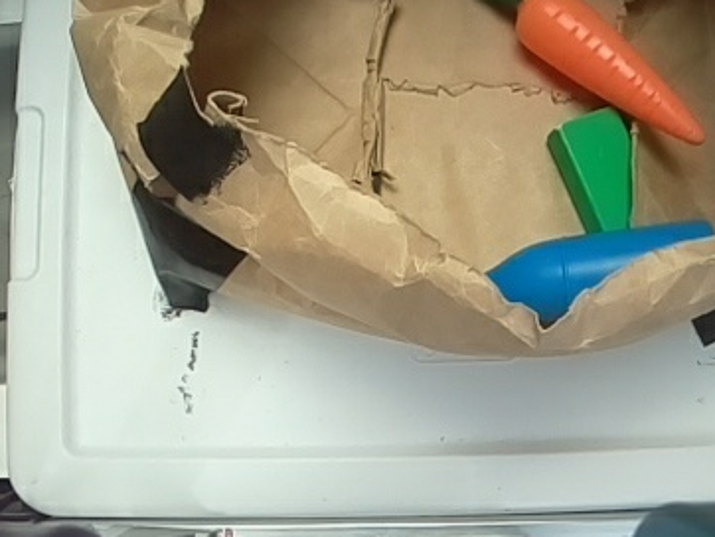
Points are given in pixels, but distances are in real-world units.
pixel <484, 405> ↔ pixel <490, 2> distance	0.187 m.
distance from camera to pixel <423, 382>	0.280 m.
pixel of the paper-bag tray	<350, 239>
